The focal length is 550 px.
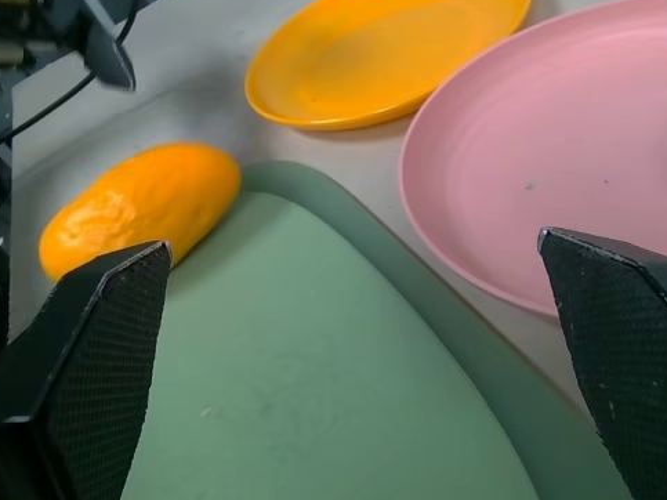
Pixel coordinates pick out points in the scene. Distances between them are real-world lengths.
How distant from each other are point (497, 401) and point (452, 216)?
0.085m

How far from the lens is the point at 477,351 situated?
200mm

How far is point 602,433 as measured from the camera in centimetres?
8.6

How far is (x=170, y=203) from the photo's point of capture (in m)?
0.265

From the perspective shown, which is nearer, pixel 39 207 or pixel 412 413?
pixel 412 413

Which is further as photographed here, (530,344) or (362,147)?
(362,147)

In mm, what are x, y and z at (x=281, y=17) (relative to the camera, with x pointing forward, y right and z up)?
(477, -47, 209)

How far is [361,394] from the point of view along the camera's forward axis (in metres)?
0.205

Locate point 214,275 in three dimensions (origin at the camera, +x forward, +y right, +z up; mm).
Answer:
(274, -60, -13)

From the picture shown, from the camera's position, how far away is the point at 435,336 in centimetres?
20.9

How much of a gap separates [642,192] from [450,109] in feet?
0.319

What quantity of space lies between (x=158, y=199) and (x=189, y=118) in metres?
0.166

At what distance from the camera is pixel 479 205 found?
0.795 feet

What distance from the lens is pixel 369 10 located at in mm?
412

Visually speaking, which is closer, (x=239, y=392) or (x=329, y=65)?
(x=239, y=392)

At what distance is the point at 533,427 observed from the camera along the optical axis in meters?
0.177

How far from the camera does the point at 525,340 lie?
19.8 centimetres

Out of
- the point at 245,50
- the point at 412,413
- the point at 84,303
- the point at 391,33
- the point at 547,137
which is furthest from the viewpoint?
the point at 245,50

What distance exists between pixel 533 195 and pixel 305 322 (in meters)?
0.111

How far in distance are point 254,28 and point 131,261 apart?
0.448 meters

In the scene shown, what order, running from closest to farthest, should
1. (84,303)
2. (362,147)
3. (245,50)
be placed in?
(84,303) < (362,147) < (245,50)

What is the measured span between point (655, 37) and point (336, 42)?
8.39 inches

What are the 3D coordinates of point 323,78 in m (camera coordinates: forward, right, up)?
(0.373, -0.007, 0.120)
